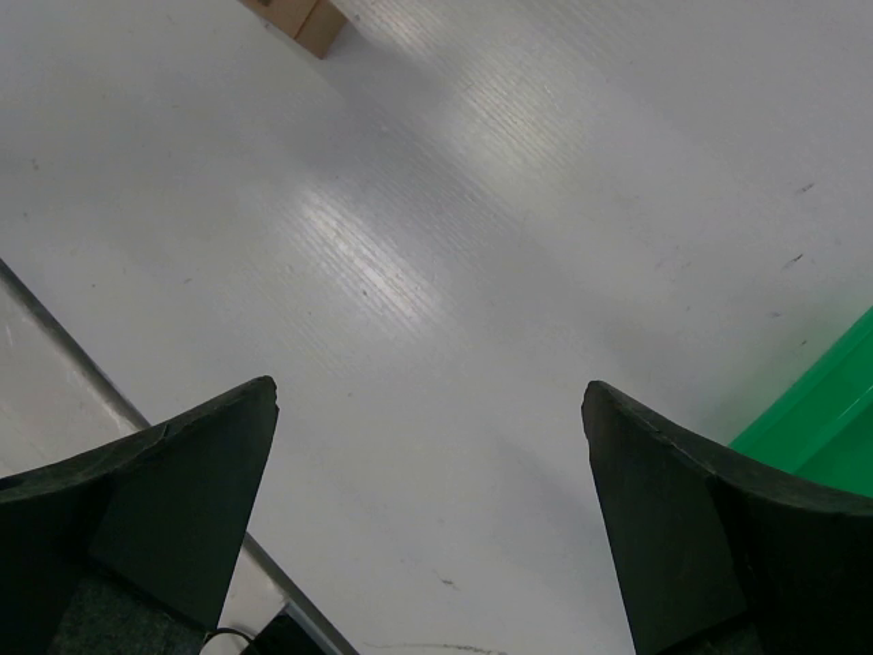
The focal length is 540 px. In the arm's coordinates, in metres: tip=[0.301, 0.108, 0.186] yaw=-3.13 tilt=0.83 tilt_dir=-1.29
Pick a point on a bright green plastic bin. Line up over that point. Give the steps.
Bright green plastic bin: at (813, 435)
Spot straight below the gripper: (524, 331)
Offset right in the picture: about 0.139 m
Offset up in the picture: about -0.040 m
Picture right, in the arm's axes = (cos(yaw), sin(yaw)) = (cos(-3.13), sin(-3.13)) = (-1.000, -0.012)
Picture up, in the arm's axes = (-sin(yaw), cos(yaw)) = (0.012, -1.000)
Move = offset right * picture right + offset up * picture up = 0.139 * (-1.000, -0.012) + (-0.040) * (0.012, -1.000) = (-0.139, 0.038) m
Target = tip + move = (0.301, 0.108) + (-0.139, 0.038) = (0.162, 0.146) m
Length of the move = sqrt((-0.139)^2 + 0.038^2) = 0.144 m
Lined up to begin with (within 0.02 m)? 0.144 >= 0.02, so no
